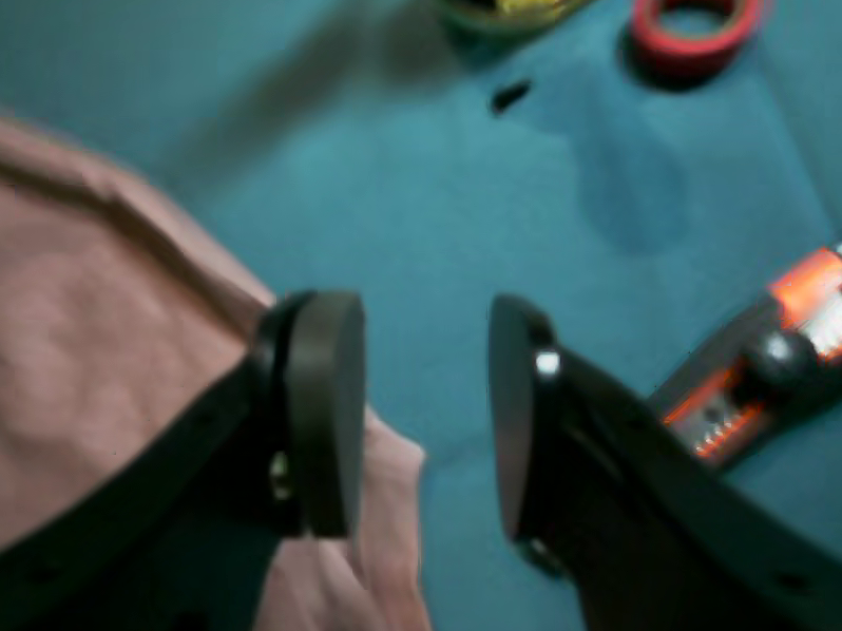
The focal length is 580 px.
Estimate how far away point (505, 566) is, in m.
0.217
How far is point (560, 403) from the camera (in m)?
0.088
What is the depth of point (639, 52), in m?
0.244
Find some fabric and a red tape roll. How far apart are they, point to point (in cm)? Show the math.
Fabric: at (19, 307), depth ≈ 28.6 cm
Red tape roll: at (680, 57), depth ≈ 23.1 cm
Offset in the image plane ≈ 31.8 cm
Depth offset = 28.6 - 23.1 = 5.5 cm
Distance = sqrt(offset in the image plane^2 + depth offset^2) = sqrt(31.8^2 + 5.5^2) = 32.3 cm
